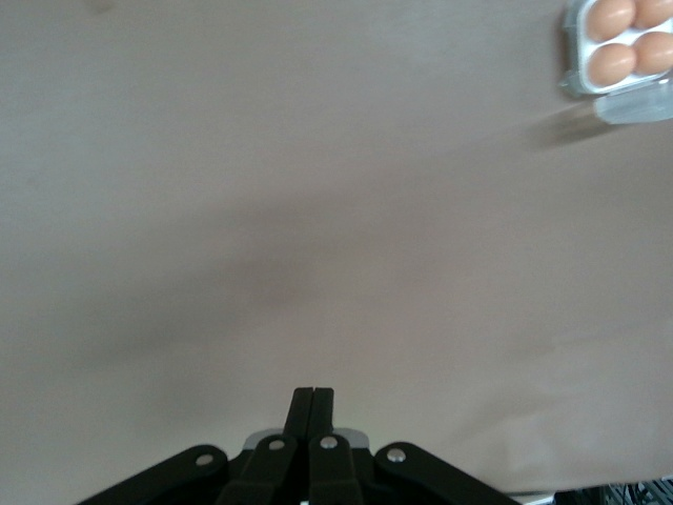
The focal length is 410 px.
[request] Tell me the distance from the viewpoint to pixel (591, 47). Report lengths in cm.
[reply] 42.7
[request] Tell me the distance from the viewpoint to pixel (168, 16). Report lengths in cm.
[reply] 42.2
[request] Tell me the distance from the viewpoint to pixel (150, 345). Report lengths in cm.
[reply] 56.1
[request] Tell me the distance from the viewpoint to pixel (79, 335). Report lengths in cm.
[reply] 55.0
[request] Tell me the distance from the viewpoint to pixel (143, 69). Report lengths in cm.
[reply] 43.8
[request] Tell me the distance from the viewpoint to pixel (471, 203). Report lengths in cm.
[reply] 51.1
